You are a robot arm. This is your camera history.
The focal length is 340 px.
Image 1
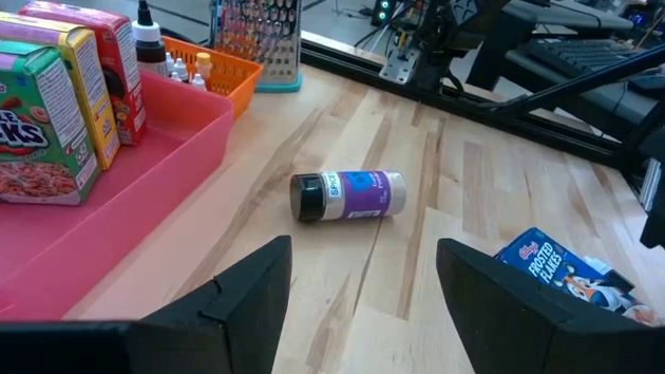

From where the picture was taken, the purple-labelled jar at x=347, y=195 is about 32.1 centimeters away.
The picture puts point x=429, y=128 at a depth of 54.7 centimeters.
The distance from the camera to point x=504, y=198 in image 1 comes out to 44.2 centimeters.
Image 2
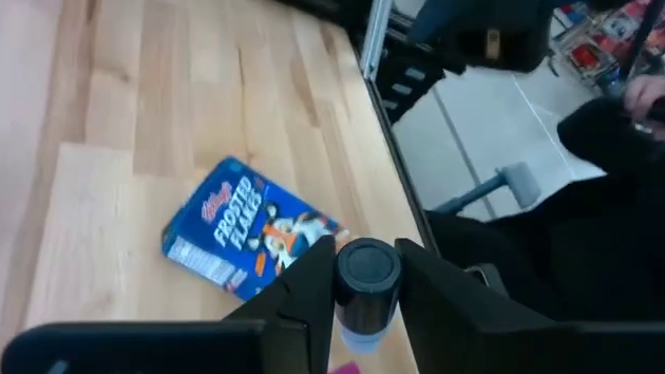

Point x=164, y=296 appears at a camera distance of 21.6 centimeters.
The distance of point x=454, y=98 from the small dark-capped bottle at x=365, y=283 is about 276.0 centimeters.
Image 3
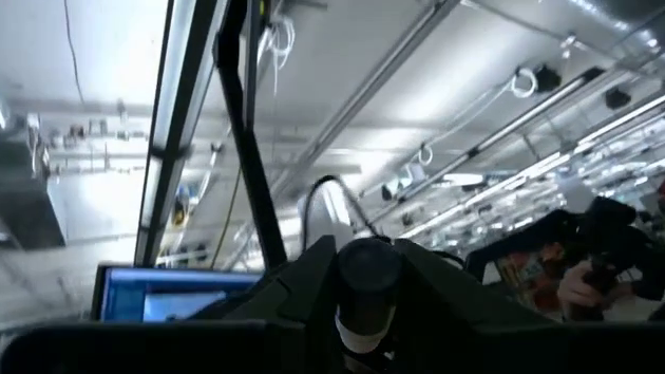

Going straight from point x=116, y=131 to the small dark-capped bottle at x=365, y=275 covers 261.0 centimeters.
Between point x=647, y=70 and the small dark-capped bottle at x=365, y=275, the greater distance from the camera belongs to point x=647, y=70.
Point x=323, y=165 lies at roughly 351.0 centimeters from the camera.
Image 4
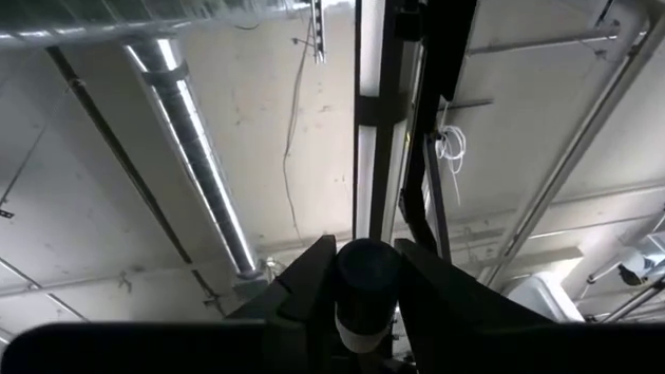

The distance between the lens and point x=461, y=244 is 274.4 centimeters.
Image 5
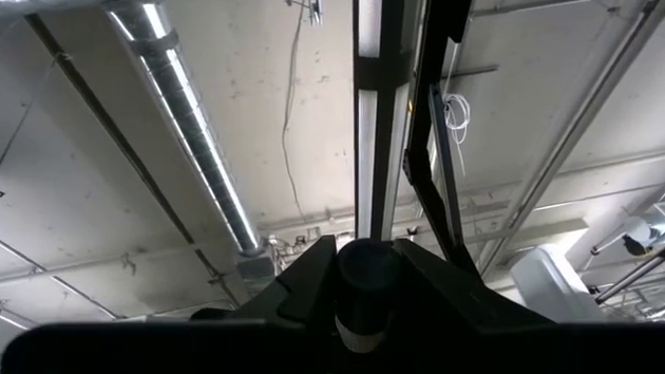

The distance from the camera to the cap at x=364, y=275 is 9.0 centimeters.
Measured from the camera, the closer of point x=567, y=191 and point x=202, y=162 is point x=202, y=162.
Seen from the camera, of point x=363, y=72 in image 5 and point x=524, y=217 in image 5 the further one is point x=524, y=217 in image 5.
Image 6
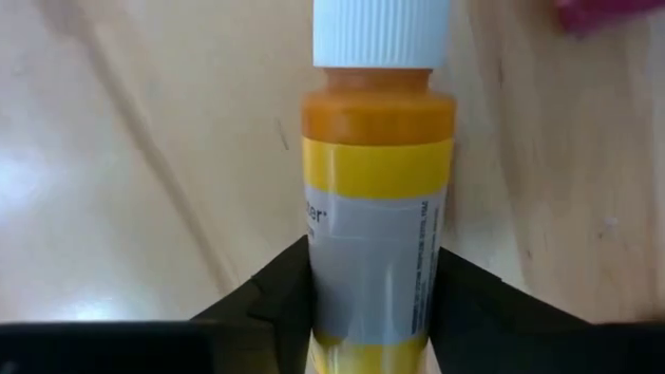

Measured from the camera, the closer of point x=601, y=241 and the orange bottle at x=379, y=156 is the orange bottle at x=379, y=156.
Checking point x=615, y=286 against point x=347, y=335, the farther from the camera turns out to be point x=615, y=286.
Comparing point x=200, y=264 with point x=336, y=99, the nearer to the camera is point x=336, y=99.
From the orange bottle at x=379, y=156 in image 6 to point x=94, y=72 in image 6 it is 9.3 centimeters.
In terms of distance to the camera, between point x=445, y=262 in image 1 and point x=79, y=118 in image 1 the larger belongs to point x=79, y=118 in image 1.
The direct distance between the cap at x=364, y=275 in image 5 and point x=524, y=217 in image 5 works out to 299.3 centimeters.
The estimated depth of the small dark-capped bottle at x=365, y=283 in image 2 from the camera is 8.9 centimeters.
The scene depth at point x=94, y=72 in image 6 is 10.3 centimeters.
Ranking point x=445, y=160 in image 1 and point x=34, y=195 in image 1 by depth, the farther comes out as point x=445, y=160 in image 1.
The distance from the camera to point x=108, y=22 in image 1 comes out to 29.5 centimeters.
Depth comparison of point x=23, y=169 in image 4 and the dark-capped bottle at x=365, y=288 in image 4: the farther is point x=23, y=169 in image 4.
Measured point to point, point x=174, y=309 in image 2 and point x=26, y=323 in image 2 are 7.1 centimeters apart.
